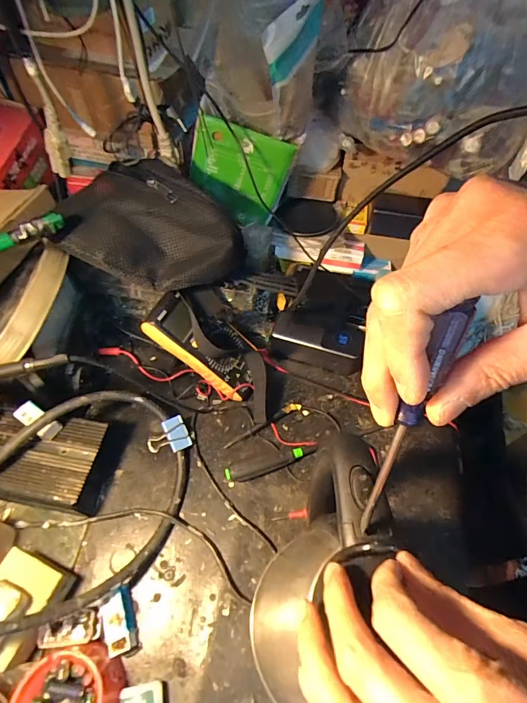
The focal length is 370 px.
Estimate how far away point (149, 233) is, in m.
0.400
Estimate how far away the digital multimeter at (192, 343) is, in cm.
50.1
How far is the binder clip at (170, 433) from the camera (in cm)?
48.3
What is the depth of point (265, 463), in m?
0.458
